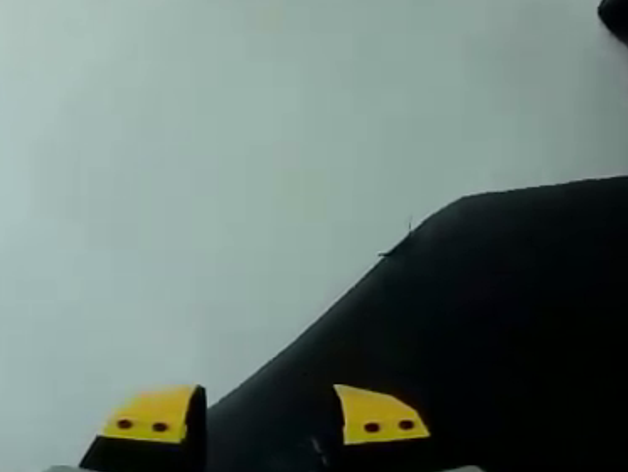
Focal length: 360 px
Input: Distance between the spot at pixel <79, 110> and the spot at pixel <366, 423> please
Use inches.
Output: 19.7 in
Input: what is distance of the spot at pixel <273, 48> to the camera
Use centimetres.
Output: 39.2 cm
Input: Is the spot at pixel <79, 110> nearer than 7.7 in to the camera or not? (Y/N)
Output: N
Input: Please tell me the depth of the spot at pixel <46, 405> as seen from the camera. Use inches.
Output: 16.1 in
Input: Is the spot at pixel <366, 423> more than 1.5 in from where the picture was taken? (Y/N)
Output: Y
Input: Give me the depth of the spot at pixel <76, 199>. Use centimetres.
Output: 39.4 cm
